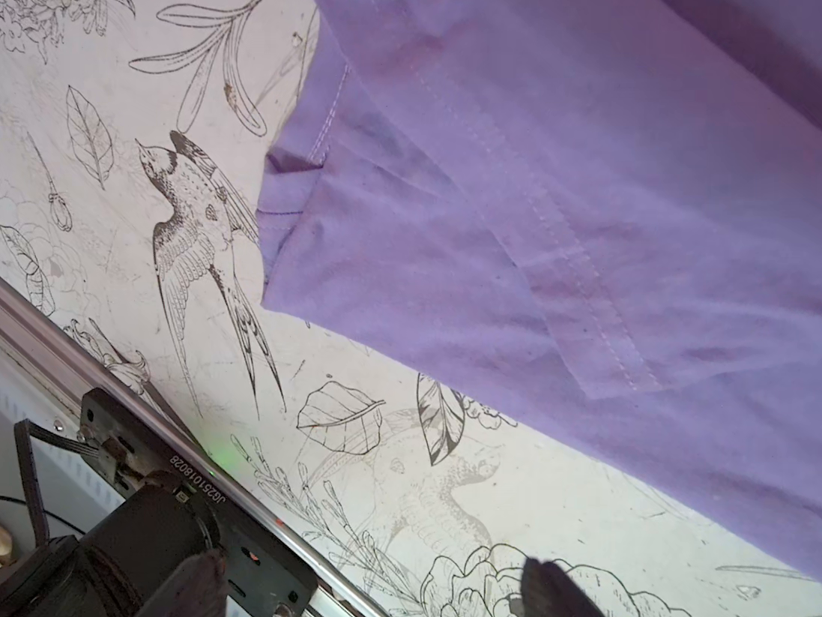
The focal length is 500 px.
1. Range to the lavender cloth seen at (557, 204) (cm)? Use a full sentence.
Along the camera's viewing axis, the lavender cloth is 17.2 cm out.
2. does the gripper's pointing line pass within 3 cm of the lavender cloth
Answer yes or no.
no
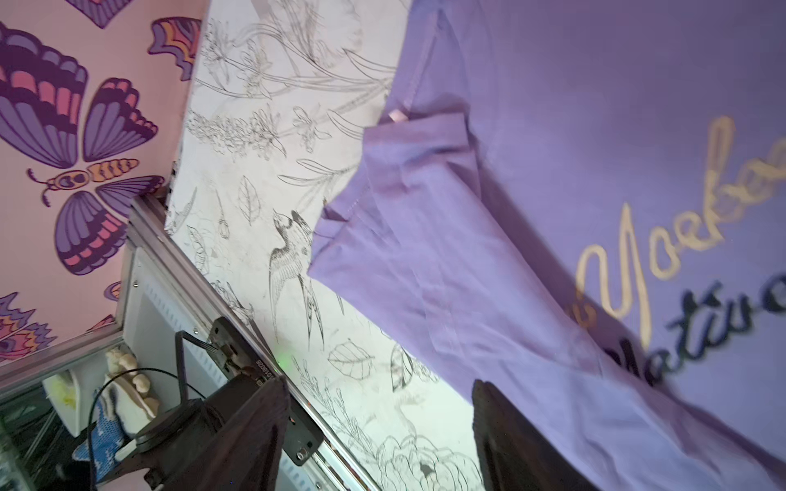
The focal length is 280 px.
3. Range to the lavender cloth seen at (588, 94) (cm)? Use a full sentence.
Along the camera's viewing axis, the lavender cloth is 15.8 cm out.
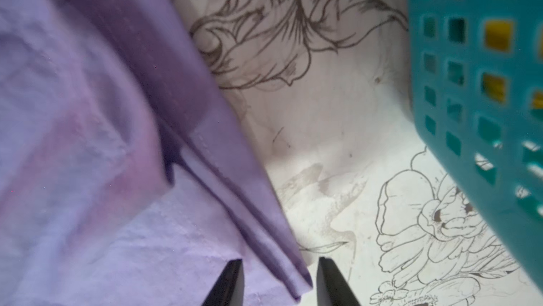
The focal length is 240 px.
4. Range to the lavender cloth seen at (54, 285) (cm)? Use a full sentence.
Along the camera's viewing axis, the lavender cloth is 9.5 cm out.
